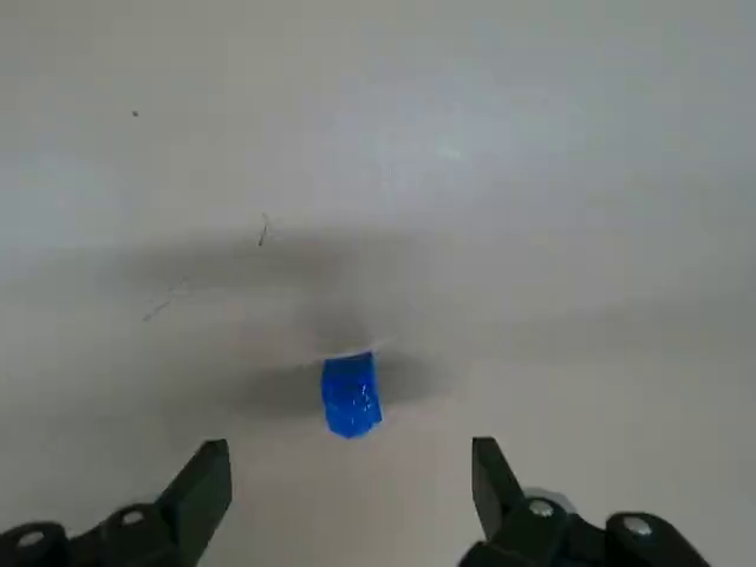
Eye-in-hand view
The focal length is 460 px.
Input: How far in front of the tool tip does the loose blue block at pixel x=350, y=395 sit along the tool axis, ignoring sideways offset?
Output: Looks like 9.1 centimeters.
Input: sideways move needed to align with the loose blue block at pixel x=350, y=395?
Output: About 0.8 centimeters left.
